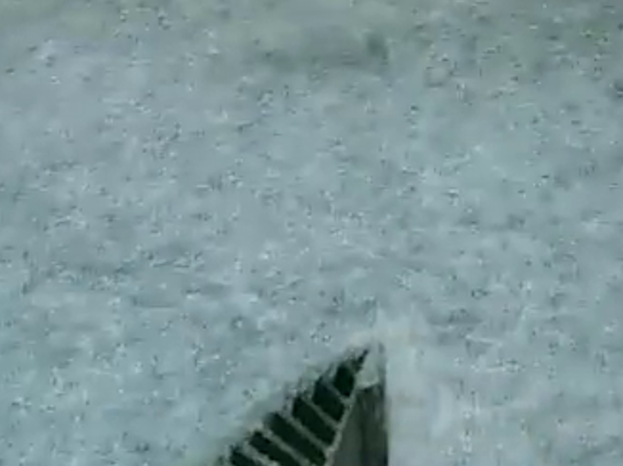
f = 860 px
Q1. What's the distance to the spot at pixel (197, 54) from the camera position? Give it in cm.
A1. About 28.5 centimeters

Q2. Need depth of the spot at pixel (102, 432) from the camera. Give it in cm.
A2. About 21.9 centimeters

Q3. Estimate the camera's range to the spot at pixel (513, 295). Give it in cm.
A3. About 22.1 centimeters

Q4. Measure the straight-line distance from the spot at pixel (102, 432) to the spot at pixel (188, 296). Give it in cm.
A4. About 4.0 centimeters

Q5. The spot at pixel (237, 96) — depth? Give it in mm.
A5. About 273 millimeters

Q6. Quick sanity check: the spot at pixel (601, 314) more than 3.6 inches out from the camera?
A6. Yes

